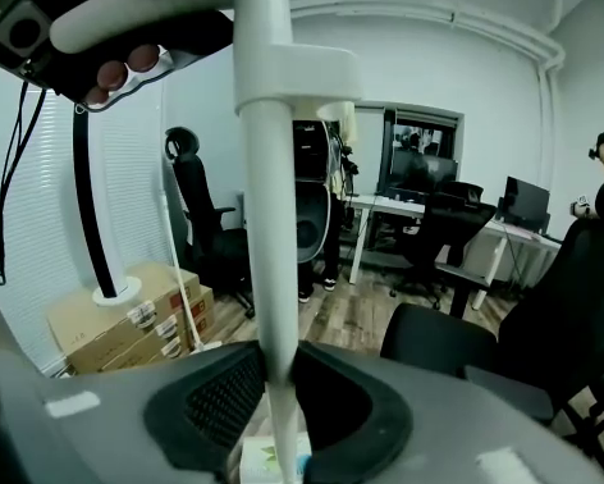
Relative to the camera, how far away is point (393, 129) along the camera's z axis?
200.6 cm

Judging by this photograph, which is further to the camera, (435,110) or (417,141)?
(417,141)

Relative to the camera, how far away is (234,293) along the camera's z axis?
4.709 feet

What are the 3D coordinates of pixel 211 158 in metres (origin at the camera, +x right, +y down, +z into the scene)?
(-0.750, -0.723, 1.468)

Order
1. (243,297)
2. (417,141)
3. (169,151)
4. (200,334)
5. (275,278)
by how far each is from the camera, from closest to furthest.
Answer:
(275,278), (169,151), (200,334), (243,297), (417,141)

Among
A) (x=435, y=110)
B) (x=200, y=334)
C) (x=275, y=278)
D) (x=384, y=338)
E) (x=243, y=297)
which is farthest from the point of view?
(x=435, y=110)

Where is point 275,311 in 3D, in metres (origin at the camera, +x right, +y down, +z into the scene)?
(-0.012, 0.034, 0.091)

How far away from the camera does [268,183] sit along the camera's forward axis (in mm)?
78

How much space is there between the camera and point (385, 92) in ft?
5.817

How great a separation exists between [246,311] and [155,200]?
98.2 centimetres

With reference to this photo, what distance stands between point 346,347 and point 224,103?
2.151 metres

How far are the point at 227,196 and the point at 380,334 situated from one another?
5.635 feet

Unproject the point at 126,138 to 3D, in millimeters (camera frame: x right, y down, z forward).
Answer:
(-975, -606, 767)

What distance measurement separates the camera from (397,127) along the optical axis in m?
1.999

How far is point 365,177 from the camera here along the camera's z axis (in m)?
2.208

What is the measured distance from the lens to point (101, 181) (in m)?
0.518

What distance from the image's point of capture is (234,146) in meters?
1.724

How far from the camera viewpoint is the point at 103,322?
18.97 inches

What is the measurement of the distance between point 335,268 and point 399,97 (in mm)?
1936

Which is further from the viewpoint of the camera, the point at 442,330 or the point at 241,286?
the point at 241,286

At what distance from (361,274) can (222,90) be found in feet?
7.288

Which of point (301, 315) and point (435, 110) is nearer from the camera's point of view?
point (301, 315)

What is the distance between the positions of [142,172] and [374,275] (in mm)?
2159
